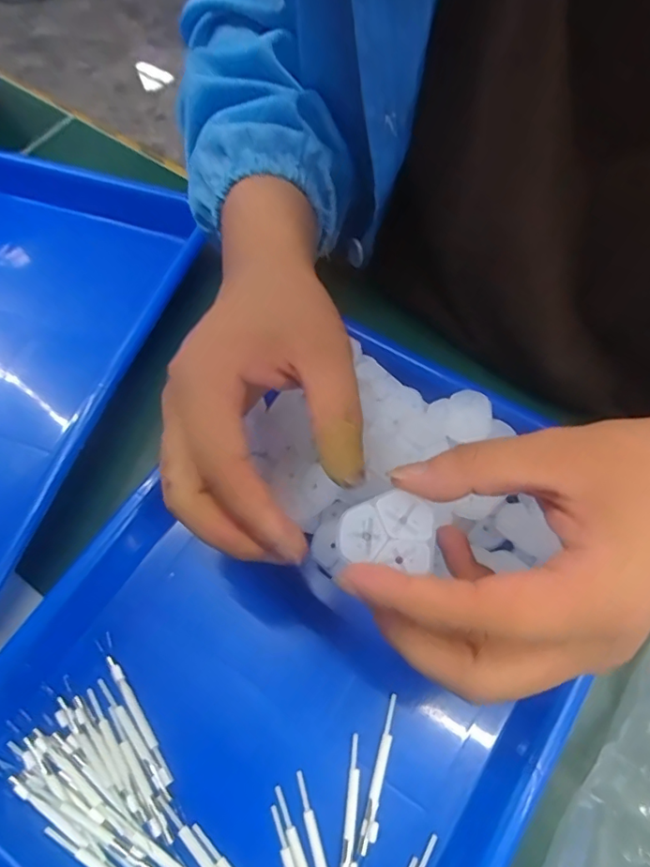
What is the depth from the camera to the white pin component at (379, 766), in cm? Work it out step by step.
Opposite edges: (395, 695), (363, 859)
True size across the view ≈ 8.1 cm
Size in the image = √((395 − 363)² + (859 − 695)²) = 167 px
Focal length ≈ 530 px
Depth = focal length × true size / size in the image = 530 × 8.1 / 167 = 25.7 cm
